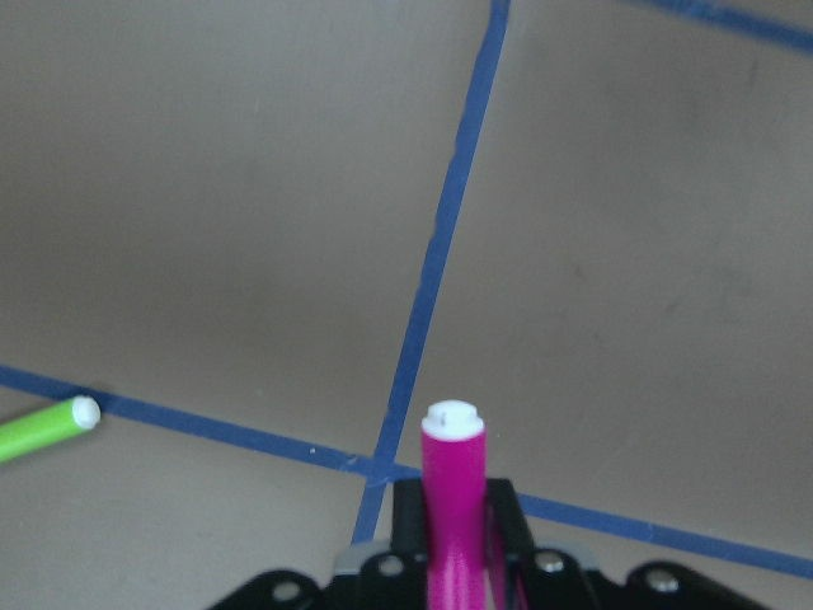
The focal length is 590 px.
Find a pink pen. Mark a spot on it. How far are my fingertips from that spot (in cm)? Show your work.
Where the fingertips would meet: at (452, 519), depth ≈ 16.0 cm
Pink pen: at (452, 428), depth ≈ 14.4 cm
Forward = object depth - fingertip depth = 14.4 - 16.0 = -1.6 cm
Right of the fingertips ≈ -0.1 cm
Down from the fingertips ≈ -2.8 cm
Distance = sqrt(forward^2 + right^2 + down^2) = sqrt((-1.6)^2 + (-0.1)^2 + (-2.8)^2) = 3.2 cm
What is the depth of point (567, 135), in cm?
26.9
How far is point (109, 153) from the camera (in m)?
0.267
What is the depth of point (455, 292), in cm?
27.6
